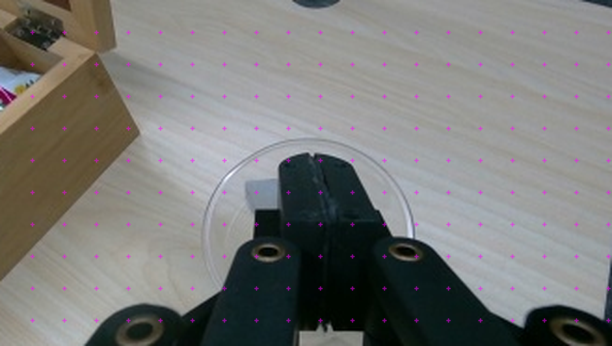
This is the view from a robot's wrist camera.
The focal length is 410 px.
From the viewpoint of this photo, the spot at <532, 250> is 0.232 m away.
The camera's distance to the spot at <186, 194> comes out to 0.249 m.
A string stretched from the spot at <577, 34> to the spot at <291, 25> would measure 0.227 m.
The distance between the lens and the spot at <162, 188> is 0.251 m.
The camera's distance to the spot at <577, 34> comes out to 0.330 m.
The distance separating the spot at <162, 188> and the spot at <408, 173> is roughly 0.155 m.
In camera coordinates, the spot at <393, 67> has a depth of 0.308 m.
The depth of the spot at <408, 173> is 0.259 m.
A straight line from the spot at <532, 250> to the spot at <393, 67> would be 0.155 m long.
